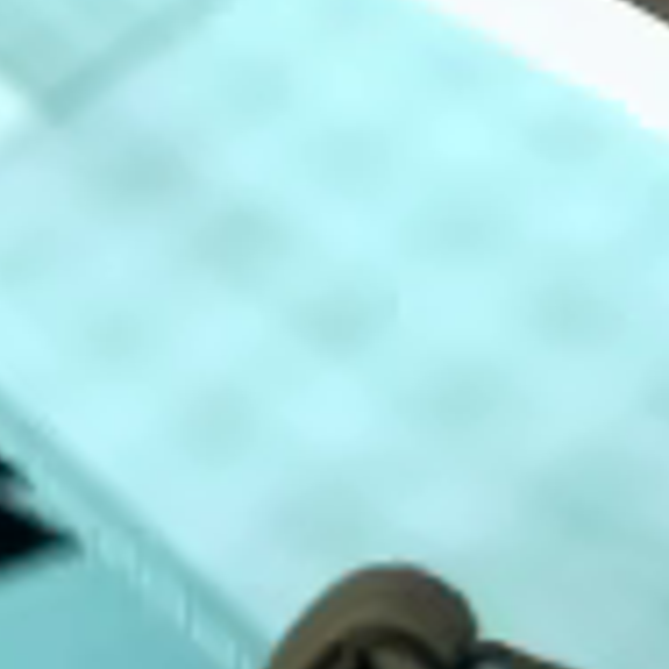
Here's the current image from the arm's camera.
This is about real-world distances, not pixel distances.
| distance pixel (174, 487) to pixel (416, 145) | 0.221 metres |
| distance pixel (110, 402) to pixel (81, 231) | 0.112 metres |
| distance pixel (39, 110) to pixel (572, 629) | 0.441 metres |
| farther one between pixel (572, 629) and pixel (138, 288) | pixel (138, 288) |
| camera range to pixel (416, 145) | 0.841 metres |
